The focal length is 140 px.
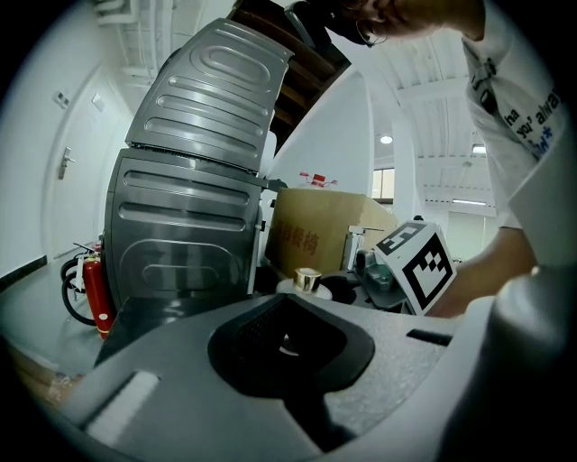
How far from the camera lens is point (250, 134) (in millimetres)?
431

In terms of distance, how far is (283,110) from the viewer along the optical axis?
1.345m

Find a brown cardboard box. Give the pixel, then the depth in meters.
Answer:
(329, 236), 0.503 meters

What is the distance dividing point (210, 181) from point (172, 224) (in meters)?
0.176

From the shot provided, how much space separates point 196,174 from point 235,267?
1.128 ft

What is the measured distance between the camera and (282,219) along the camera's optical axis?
0.764m

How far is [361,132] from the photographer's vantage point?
947 mm

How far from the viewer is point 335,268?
466 millimetres

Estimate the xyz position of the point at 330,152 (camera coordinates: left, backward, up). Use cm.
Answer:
(-41.6, -121.8, 78.3)

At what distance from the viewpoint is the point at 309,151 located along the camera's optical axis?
1.471 meters

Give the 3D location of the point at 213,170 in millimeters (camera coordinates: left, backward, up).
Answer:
(242, -385, 191)

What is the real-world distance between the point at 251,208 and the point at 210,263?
243 millimetres

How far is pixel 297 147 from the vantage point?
1.663 meters

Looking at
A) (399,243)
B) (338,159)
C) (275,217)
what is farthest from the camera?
(338,159)

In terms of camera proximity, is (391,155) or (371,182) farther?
(391,155)

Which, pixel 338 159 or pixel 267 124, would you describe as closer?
pixel 267 124

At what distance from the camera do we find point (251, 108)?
41.1 cm

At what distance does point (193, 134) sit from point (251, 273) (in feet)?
1.757

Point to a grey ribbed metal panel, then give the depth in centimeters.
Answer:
[194,207], 36.9 centimeters
